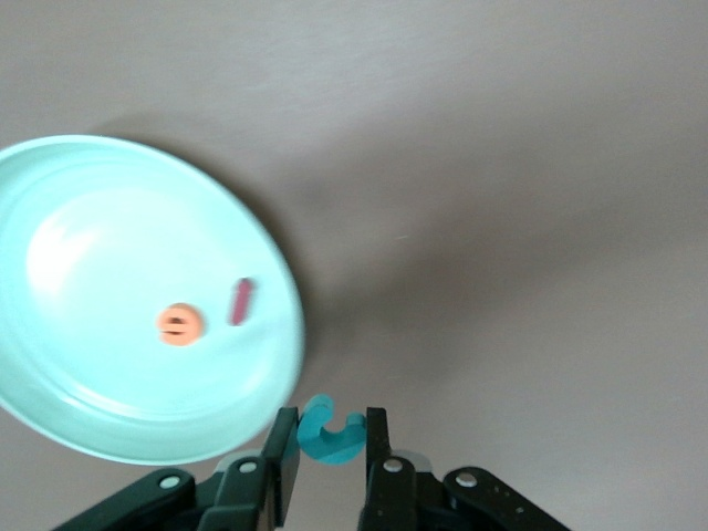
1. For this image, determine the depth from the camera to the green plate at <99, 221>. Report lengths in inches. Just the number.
9.1
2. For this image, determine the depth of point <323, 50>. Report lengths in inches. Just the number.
8.1
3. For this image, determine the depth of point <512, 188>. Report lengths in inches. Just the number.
8.8
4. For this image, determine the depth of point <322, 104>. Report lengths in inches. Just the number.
8.4
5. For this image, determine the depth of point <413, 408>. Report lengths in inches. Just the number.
10.8
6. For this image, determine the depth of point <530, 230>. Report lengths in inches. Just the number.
9.1
